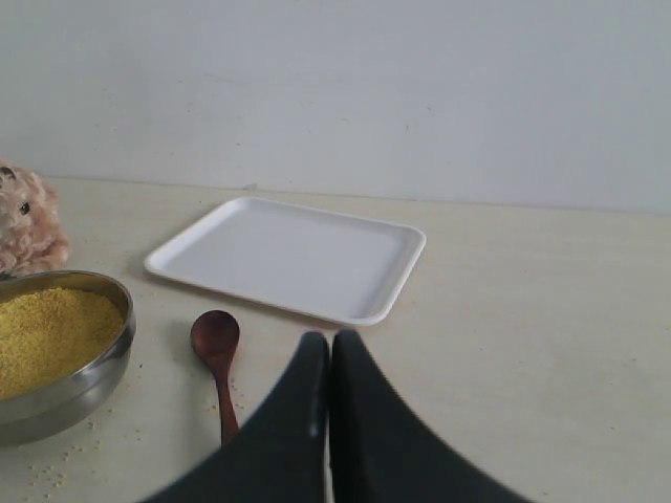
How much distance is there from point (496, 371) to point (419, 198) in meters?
0.317

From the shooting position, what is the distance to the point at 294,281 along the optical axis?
509mm

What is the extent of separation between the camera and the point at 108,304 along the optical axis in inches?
15.85

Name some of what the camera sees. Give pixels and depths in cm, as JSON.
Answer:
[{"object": "bowl", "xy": [63, 357], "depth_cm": 35.3}, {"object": "tray", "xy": [288, 257], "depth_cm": 55.1}, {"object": "spoon", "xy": [215, 340], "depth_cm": 42.2}]

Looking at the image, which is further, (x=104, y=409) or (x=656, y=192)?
(x=656, y=192)

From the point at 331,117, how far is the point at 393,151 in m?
0.089

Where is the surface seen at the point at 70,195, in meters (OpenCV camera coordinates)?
(-0.352, -0.046, 0.698)

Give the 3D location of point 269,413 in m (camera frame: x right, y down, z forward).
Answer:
(-0.010, 0.029, 0.081)

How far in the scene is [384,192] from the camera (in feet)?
2.251

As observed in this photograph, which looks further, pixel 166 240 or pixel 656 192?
pixel 656 192

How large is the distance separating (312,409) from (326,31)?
570mm

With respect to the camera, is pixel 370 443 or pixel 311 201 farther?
pixel 311 201

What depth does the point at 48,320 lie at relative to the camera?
39.4 cm

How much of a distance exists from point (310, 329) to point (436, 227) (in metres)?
0.235

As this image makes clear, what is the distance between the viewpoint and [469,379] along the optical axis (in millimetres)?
395

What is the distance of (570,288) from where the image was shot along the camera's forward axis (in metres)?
0.501

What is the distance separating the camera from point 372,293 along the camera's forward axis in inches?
19.34

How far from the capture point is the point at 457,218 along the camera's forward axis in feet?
2.079
